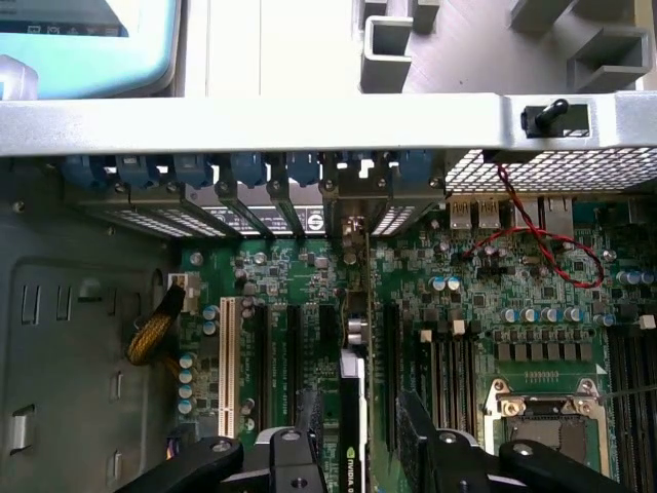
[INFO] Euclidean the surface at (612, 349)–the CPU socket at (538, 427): 6.9 cm
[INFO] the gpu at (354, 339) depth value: 20.3 cm
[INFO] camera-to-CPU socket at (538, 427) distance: 25.0 cm
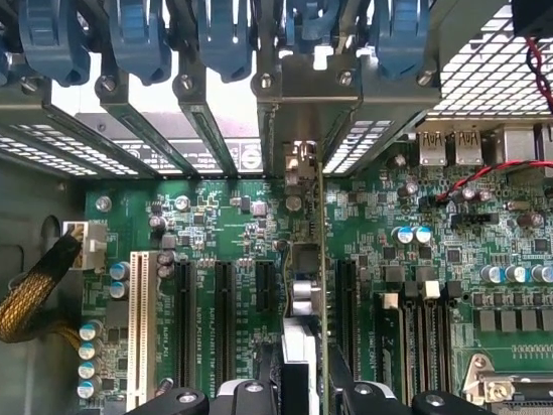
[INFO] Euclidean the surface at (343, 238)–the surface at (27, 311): 14.4 cm
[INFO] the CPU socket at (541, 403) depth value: 19.8 cm
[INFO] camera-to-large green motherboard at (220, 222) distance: 20.9 cm
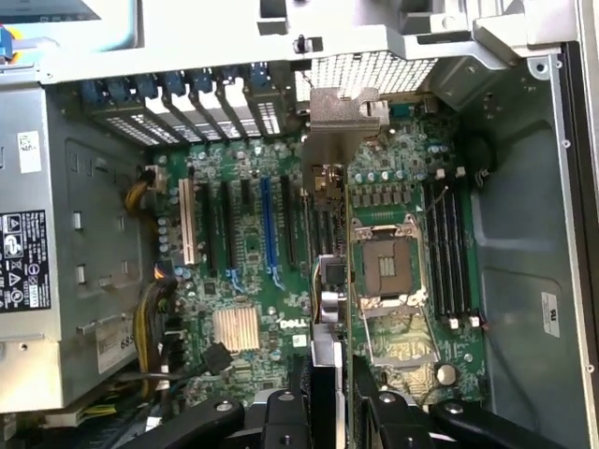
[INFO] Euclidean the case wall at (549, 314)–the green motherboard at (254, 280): 25.4 cm
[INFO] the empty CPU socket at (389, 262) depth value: 37.4 cm
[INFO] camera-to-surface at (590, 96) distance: 22.2 cm
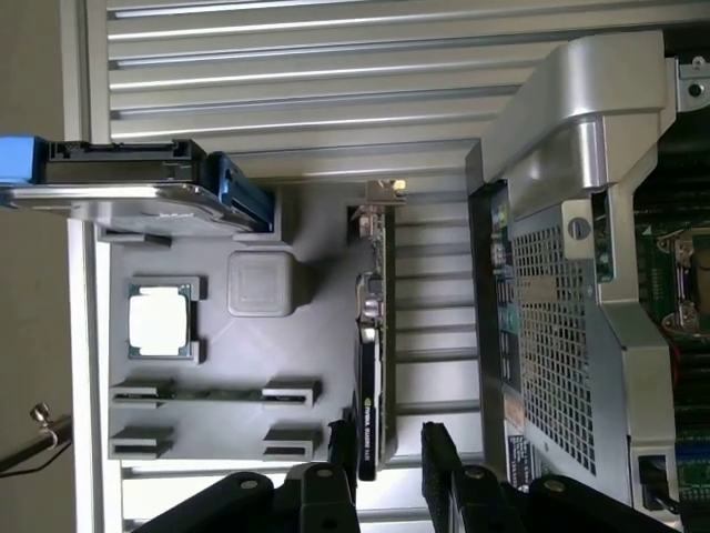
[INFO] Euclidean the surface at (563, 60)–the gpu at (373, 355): 16.8 cm
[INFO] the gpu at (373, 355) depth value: 24.9 cm
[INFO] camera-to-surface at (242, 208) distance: 24.1 cm
